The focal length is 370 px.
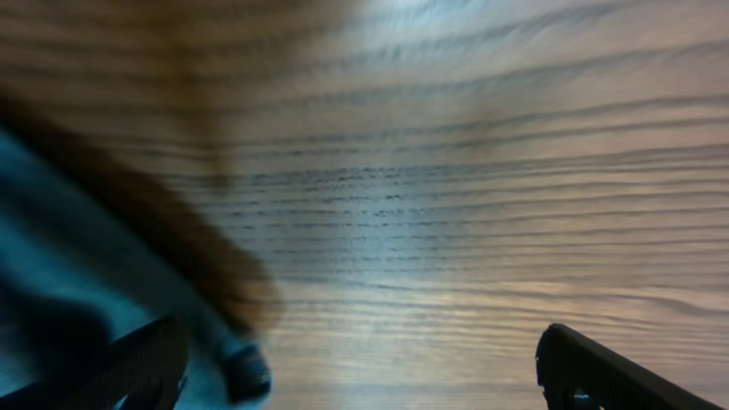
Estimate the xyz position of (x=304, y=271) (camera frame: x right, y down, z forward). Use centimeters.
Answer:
(-2.2, 2.4, 13.4)

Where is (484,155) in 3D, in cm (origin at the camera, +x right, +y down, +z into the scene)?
(3.6, -1.5, 11.3)

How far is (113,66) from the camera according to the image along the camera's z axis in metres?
0.090

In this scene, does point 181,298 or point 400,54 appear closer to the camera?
point 400,54

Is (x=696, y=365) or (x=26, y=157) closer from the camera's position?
(x=26, y=157)

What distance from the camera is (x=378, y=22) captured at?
90mm

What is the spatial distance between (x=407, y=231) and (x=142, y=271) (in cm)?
8.8

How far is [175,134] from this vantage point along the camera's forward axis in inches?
3.99

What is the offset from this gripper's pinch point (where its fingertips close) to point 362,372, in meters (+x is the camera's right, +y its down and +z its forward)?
(0.000, 0.044, 0.077)

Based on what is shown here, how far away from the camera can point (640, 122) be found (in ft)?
0.365

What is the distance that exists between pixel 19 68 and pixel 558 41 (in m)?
0.135

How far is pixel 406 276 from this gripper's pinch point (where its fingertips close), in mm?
48

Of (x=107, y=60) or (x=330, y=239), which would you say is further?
(x=330, y=239)

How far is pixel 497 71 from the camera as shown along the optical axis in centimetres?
9.9

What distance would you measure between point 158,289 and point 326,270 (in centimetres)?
5.6

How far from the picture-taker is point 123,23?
0.280 feet

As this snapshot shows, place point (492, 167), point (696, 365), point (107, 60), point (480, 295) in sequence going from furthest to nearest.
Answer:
point (696, 365) > point (480, 295) > point (492, 167) > point (107, 60)

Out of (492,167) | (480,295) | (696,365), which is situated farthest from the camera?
(696,365)

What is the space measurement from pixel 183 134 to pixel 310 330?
0.092 meters

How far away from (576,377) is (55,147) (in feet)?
0.469

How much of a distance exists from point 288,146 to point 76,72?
0.177 feet

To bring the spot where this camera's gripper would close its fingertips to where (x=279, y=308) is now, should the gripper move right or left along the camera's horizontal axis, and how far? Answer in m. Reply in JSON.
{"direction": "left", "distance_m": 0.032}

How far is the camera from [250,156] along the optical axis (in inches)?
4.21

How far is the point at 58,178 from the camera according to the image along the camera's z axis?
10.4 cm

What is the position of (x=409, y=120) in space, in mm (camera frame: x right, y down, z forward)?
(12, -24, 105)

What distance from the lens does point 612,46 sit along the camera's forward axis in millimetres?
98

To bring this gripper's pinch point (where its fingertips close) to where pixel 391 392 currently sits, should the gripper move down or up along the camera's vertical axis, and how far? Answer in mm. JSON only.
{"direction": "down", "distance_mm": 60}
